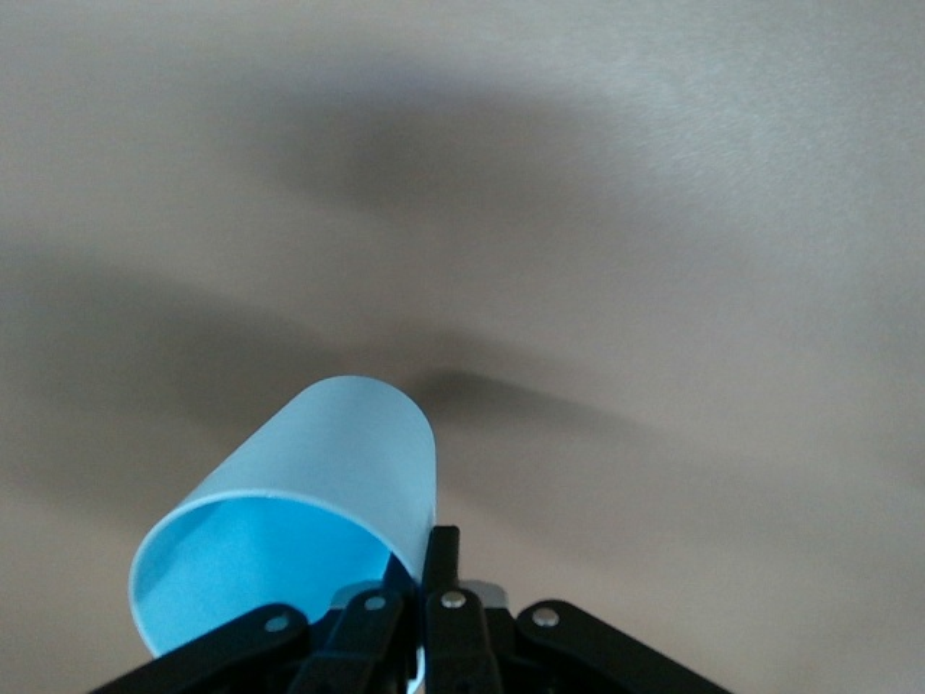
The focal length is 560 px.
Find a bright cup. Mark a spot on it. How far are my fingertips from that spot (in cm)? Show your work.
Where the fingertips would meet: at (429, 552), depth ≈ 16.4 cm
Bright cup: at (299, 519), depth ≈ 19.2 cm
Ahead = object depth - fingertip depth = 19.2 - 16.4 = 2.8 cm
Right of the fingertips ≈ -4.7 cm
Down from the fingertips ≈ -0.1 cm
Total distance = √(ahead² + right² + down²) = √(2.8² + (-4.7)² + (-0.1)²) = 5.5 cm
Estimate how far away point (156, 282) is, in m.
0.231
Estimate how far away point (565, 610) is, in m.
0.110
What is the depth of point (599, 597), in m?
0.264
